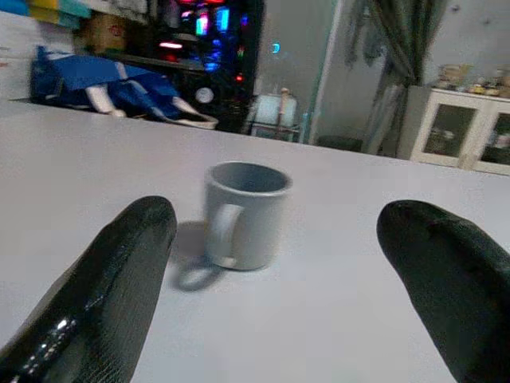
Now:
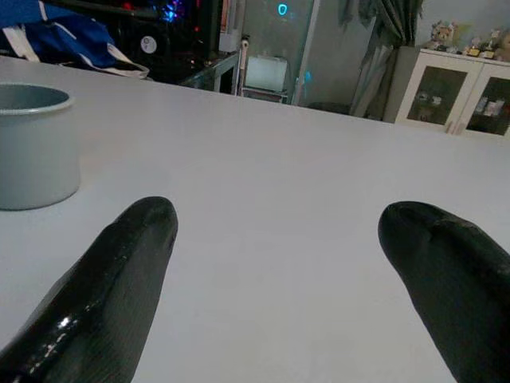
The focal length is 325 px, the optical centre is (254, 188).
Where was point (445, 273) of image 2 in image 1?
on the gripper
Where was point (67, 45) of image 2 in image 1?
[141, 99]
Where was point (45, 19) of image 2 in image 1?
[125, 77]
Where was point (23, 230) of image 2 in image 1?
[279, 288]
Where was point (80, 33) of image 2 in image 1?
[151, 89]
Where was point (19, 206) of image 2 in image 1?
[261, 266]
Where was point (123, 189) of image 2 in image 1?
[312, 246]
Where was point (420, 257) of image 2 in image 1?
on the gripper
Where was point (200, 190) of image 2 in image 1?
[367, 243]
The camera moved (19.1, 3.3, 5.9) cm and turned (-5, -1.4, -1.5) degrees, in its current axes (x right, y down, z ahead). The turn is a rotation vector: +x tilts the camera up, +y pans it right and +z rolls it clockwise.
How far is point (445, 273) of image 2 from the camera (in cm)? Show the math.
In image 1: it moves with the camera, so can't triangulate
Estimated depth ≈ 7.4 cm
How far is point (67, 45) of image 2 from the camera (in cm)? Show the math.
In image 1: (141, 99)
Lens distortion: small
Corrected for the turn = (141, 99) rotated by (5, 1.4, 1.5) degrees = (150, 66)
Parallax in x = 150 - 67 = 83 px
Pixels from centre = 150 - 254 = -104 px
Depth = (focal length · move right - pixels from centre · move ahead) / parallax = (325 · 19.1 - (-104) · 5.9) / 83 = (6207.5 - (-613.6)) / 83 = 6821.1 / 83 = 82.2 cm
